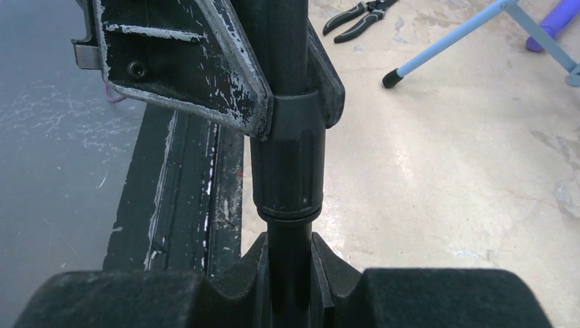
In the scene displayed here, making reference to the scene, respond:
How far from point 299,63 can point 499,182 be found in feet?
1.137

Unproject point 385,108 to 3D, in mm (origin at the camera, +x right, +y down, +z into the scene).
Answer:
(124, -81, 407)

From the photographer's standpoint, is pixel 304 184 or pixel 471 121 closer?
pixel 304 184

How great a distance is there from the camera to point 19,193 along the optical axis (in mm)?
378

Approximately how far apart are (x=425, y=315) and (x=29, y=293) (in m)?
0.426

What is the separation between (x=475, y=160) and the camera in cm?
35.4

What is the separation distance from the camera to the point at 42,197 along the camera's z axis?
372mm

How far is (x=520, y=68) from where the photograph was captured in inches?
16.66

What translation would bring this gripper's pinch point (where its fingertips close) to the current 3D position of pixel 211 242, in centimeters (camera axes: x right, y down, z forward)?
(-9.2, 4.9, 18.7)

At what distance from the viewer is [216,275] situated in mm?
314

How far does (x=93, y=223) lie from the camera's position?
348 mm

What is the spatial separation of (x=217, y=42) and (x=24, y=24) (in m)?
0.755

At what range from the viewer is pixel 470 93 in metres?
0.407

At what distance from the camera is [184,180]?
1.220 feet

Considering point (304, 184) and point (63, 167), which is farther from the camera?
point (63, 167)

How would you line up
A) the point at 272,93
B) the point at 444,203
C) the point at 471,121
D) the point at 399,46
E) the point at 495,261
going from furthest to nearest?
the point at 399,46 > the point at 471,121 > the point at 444,203 > the point at 495,261 > the point at 272,93

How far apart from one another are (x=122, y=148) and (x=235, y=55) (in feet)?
1.279

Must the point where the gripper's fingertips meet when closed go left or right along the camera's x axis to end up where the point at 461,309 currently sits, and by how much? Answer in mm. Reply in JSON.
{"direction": "right", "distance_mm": 20}

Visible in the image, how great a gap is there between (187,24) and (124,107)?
1.373ft

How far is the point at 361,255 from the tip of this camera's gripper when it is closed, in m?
0.186

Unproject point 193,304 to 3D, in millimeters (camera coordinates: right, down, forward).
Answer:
(-11, 15, 31)

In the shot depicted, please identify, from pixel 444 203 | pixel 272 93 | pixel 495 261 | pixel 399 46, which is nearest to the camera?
pixel 272 93

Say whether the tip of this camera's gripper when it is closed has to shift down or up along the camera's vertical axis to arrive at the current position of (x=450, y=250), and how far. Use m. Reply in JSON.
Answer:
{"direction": "down", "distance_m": 0.050}

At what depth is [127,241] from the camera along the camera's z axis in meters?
0.333

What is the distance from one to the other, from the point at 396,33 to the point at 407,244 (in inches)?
13.86

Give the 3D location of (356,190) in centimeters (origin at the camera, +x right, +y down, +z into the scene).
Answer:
(7.1, 2.7, 34.8)

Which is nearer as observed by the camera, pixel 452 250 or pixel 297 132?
pixel 297 132
